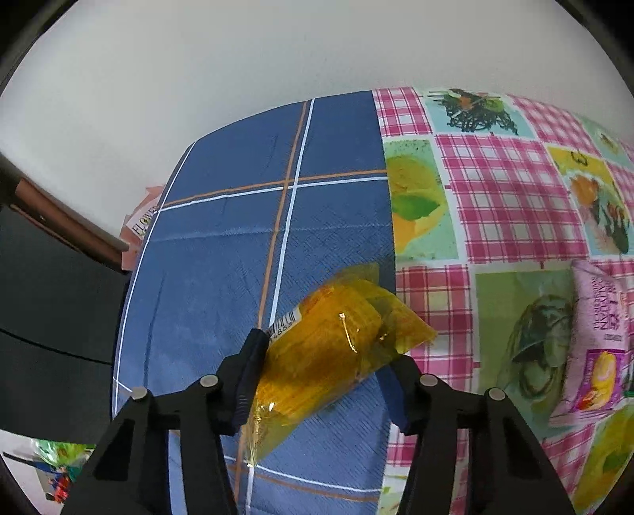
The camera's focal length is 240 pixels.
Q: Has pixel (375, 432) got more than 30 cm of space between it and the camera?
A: Nope.
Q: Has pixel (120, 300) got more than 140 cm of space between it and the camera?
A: Nope.
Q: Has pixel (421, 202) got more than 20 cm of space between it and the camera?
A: Nope.
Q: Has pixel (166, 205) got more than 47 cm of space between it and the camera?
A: Nope.
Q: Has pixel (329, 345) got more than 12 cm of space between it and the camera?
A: Nope.
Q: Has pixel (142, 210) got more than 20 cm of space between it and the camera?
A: Yep.
